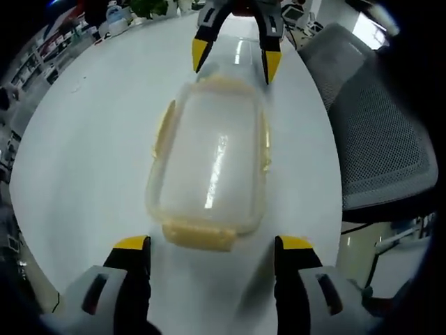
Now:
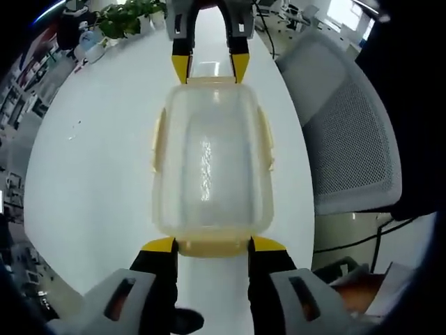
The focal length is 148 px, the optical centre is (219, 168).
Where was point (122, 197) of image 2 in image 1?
[95, 144]
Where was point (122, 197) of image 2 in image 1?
[96, 143]
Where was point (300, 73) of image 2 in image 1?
[322, 61]
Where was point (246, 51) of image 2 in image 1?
moved
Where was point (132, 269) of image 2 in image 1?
on the gripper
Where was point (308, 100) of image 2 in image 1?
[330, 84]
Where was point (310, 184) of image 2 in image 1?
[338, 166]
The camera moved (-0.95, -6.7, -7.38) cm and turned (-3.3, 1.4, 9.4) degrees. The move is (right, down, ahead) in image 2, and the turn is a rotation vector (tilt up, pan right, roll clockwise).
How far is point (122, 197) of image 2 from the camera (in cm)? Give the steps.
Same point in image 1: (96, 143)
Lens distortion: too large to triangulate
Depth ≈ 22.3 cm
